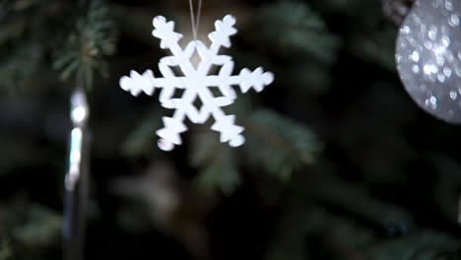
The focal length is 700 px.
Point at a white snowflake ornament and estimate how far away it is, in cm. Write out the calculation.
Location: (197, 82)
Edge pixels: (154, 34), (244, 139)
Apparent span = sqrt((244 - 154)^2 + (139 - 34)^2) = 138 px
Physical span ≈ 9.0 cm
Depth = focal length * physical span / apparent span = 700 * 9.0 / 138 = 45.7 cm
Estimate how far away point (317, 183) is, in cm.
67.6
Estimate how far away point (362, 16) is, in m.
0.586
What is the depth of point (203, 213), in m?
0.660
